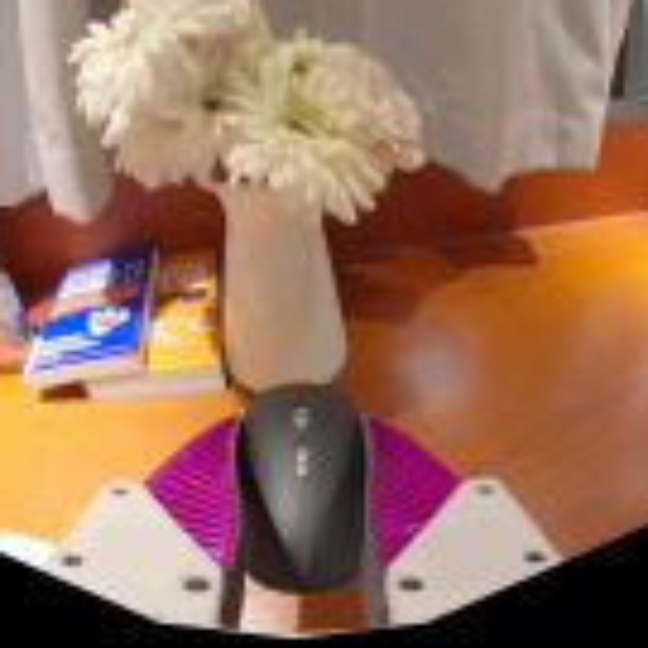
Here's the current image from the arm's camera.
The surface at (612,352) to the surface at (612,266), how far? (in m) 0.220 metres
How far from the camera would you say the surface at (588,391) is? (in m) 0.392 metres
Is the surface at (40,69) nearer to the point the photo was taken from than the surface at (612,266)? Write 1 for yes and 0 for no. 1
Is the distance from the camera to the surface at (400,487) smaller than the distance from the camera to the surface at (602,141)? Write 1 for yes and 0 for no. 1
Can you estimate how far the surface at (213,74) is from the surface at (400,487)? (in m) 0.223 metres
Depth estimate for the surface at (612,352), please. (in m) 0.431 metres
